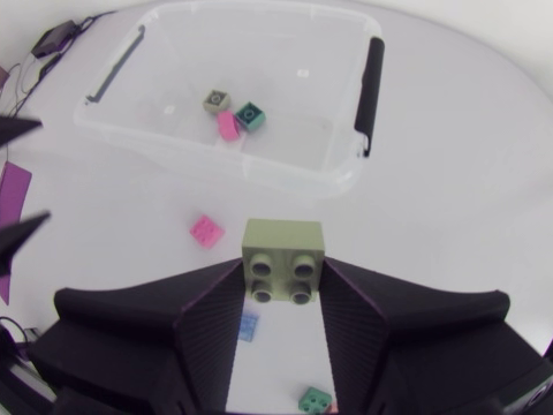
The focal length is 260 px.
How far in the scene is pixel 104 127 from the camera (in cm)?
18.8

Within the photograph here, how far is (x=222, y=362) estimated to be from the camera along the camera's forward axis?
72 millimetres

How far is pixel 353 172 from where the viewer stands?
0.163 m

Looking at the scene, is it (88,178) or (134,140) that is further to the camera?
(88,178)

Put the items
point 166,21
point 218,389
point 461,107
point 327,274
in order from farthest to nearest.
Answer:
point 461,107
point 166,21
point 327,274
point 218,389

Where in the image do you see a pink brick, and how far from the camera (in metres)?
(228,127), 0.348 metres

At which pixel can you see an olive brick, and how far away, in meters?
(281, 264), 0.100 meters

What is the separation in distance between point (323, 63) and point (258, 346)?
0.350m

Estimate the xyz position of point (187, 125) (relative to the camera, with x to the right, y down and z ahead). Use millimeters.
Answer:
(-142, -129, 383)

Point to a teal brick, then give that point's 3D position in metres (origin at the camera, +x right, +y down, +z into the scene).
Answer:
(252, 113), at (-0.033, -0.130, 0.347)

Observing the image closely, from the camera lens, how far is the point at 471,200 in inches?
12.17

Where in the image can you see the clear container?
(262, 174)

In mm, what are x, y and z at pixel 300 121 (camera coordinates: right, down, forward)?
(34, -124, 364)

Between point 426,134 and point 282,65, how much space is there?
0.777 feet

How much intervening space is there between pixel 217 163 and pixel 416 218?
27.0cm

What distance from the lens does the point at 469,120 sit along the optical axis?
0.338 m

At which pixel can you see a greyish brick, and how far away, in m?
(217, 103), 0.364 m

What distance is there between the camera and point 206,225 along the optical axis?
321 mm

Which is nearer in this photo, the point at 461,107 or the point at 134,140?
the point at 134,140

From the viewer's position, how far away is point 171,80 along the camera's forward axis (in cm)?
32.7

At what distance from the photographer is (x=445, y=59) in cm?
37.3

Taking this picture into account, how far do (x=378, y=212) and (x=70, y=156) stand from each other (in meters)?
0.572
